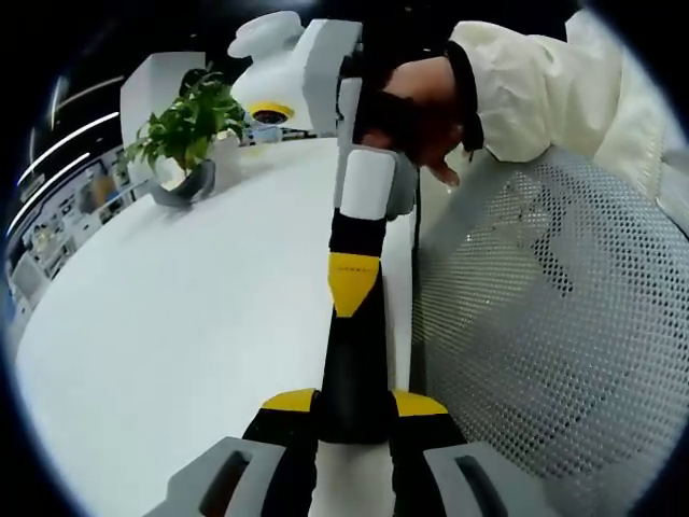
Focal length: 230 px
Q1. Need to know the nearer one: the point at (x=467, y=287) or the point at (x=296, y=277).
A1. the point at (x=467, y=287)

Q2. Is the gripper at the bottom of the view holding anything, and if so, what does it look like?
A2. It seems to be closed on or touching the end of a long black piece with a yellow marking.

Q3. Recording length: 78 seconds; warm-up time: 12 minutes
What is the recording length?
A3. 78 seconds

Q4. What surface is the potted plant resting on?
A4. A white tabletop

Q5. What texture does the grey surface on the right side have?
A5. A mesh-like pattern of small holes

